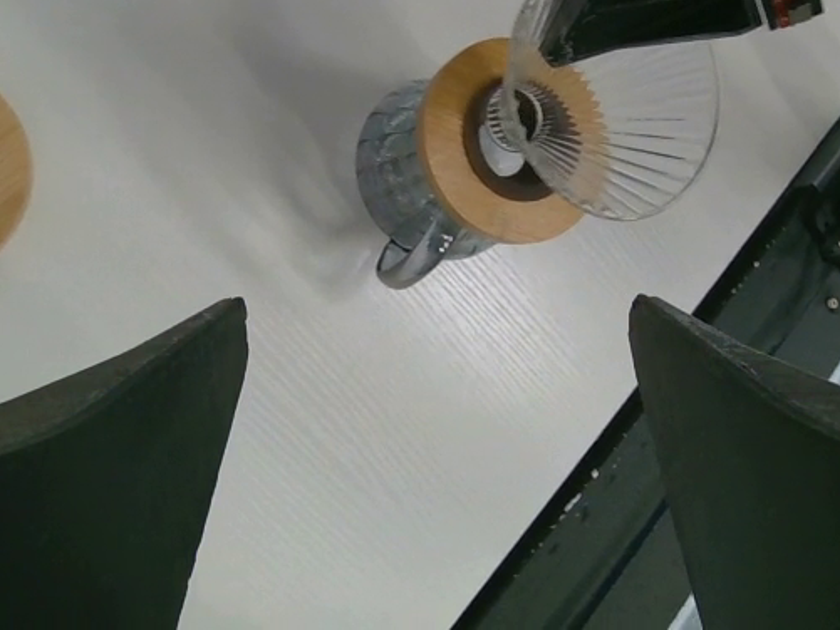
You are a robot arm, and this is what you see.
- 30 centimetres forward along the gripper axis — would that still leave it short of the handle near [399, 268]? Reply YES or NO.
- NO
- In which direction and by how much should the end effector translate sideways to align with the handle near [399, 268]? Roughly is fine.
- 2 centimetres left
